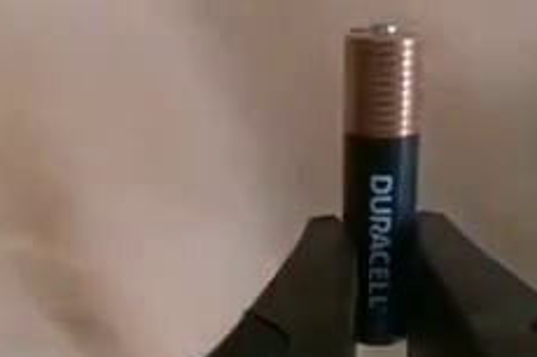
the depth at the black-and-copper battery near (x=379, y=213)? 97mm
